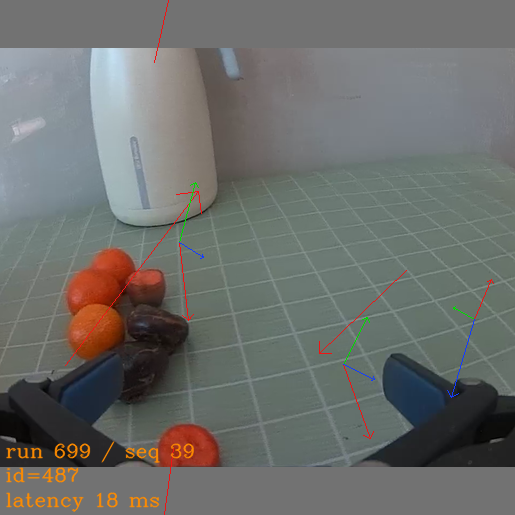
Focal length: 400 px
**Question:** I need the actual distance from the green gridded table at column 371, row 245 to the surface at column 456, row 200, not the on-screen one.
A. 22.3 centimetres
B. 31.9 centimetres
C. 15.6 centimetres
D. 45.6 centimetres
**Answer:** C

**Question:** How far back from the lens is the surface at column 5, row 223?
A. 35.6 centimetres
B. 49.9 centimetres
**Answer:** B

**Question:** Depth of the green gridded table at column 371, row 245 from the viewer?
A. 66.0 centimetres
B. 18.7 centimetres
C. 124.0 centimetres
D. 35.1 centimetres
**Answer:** D

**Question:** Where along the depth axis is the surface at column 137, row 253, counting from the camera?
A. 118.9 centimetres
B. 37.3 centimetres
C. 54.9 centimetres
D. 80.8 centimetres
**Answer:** B

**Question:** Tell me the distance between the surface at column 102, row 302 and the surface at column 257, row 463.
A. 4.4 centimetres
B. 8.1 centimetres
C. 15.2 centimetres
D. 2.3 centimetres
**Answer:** C

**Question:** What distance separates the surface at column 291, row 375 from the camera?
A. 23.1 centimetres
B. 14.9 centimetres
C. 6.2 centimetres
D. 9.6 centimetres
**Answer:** A

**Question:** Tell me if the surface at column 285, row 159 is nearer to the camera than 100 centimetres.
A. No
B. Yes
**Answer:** B

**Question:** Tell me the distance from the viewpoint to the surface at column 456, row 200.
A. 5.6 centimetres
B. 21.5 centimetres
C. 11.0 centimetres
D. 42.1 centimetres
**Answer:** D

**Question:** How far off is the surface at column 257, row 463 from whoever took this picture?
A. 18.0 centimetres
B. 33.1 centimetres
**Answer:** A

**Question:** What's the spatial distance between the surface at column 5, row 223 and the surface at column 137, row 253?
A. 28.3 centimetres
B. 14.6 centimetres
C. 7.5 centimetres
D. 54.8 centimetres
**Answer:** A

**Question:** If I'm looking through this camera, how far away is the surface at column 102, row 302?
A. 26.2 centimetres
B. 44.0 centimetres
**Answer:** A

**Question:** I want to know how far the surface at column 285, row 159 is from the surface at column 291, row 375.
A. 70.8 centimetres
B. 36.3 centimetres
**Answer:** B

